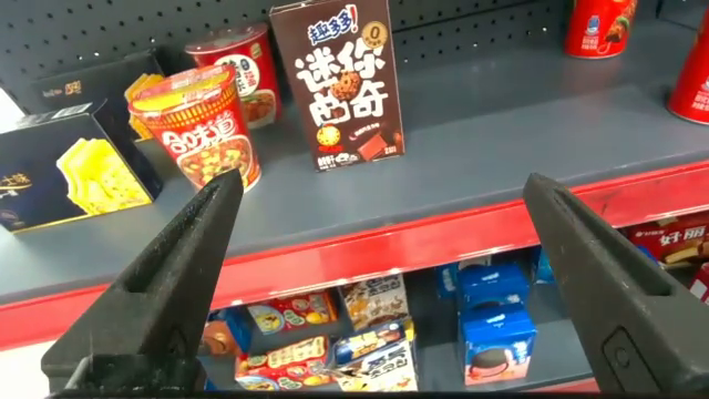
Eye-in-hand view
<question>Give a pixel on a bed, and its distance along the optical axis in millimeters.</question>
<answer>I can't tell, because I don't see any bed.</answer>
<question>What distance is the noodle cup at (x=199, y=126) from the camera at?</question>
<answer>It's roughly 294 mm from the lens.</answer>
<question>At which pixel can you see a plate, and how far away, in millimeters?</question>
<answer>This image doesn't seem to have a plate in it.</answer>
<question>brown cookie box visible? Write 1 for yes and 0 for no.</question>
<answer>1</answer>
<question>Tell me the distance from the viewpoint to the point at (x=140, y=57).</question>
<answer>Its depth is about 423 mm.</answer>
